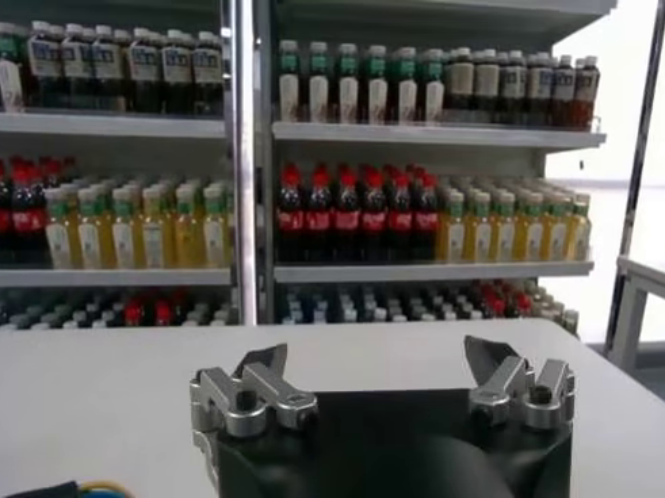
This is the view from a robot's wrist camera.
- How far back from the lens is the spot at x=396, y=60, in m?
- roughly 1.119 m
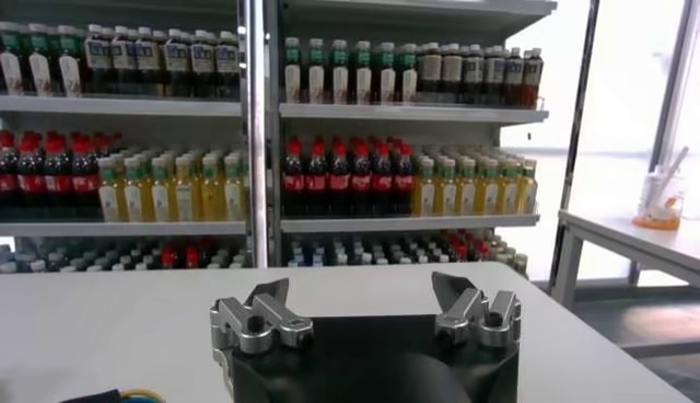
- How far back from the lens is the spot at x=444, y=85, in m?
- roughly 1.176 m
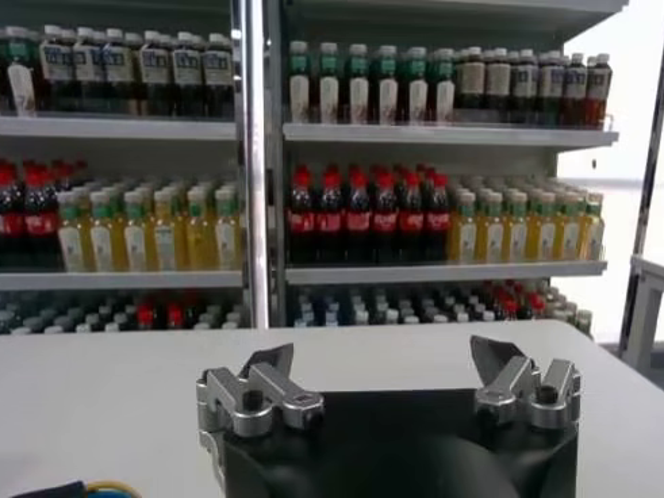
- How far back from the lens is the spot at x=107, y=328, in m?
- roughly 1.168 m
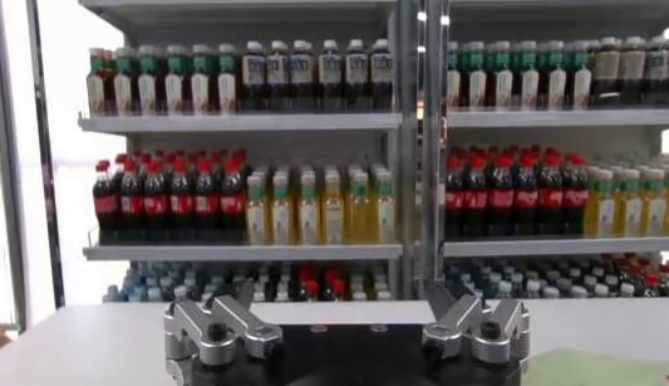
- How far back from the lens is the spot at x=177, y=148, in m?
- roughly 1.438 m
